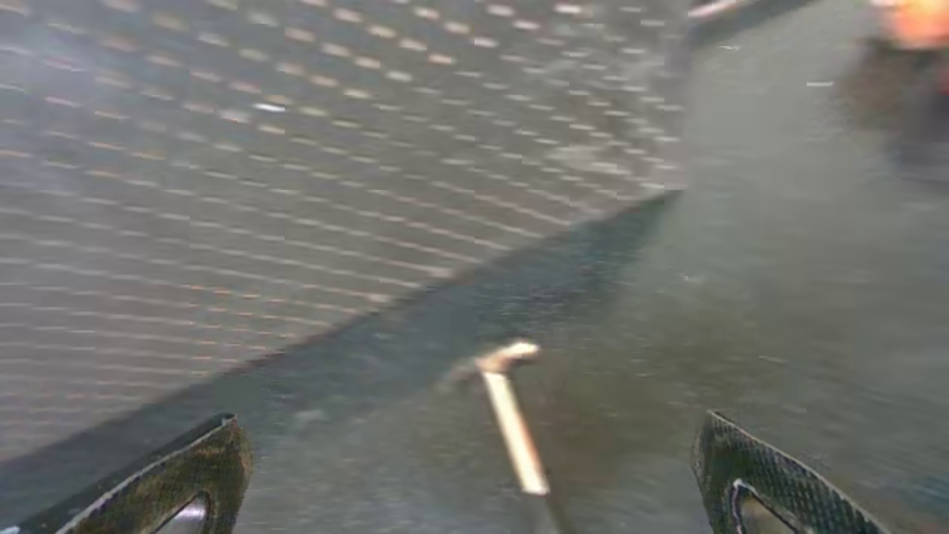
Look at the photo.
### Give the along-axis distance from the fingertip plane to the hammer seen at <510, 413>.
17.1 centimetres

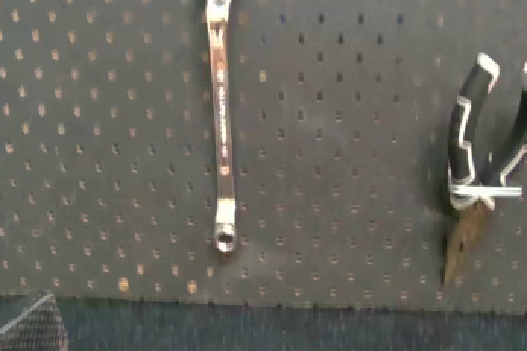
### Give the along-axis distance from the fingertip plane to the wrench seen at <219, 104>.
23.4 centimetres

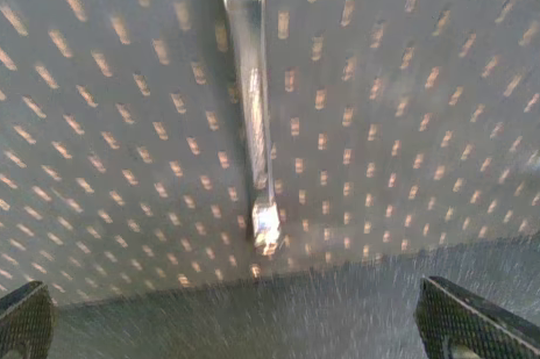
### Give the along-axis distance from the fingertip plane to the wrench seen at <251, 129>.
10.7 centimetres

